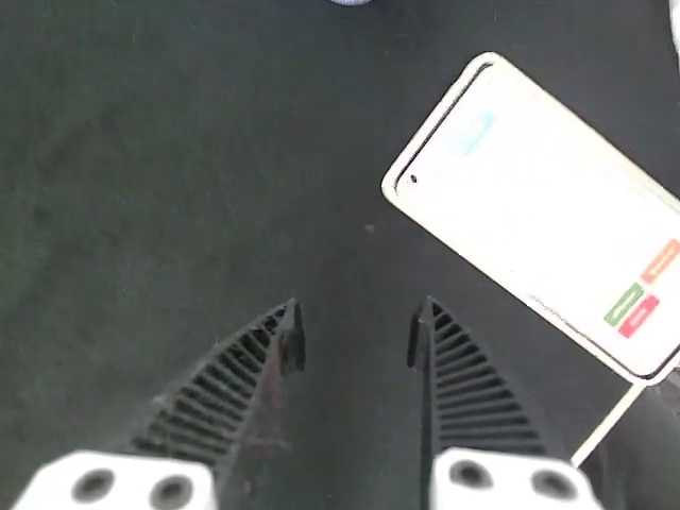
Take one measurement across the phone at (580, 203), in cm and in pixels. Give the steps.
Actual span ~ 8.0 cm
Edge pixels: (512, 292), (620, 153)
Apparent span = sqrt((620 - 512)**2 + (292 - 153)**2) = 176 px
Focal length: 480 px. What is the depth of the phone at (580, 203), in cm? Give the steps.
Distance from the camera = focal length * actual span / apparent span = 480 * 8.0 / 176 = 21.8 cm
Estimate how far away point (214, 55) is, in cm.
21.8
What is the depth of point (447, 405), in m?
0.096
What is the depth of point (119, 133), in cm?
22.3
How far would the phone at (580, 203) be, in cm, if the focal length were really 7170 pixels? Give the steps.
Distance from the camera = focal length * actual span / apparent span = 7170 * 8.0 / 176 = 325.9 cm
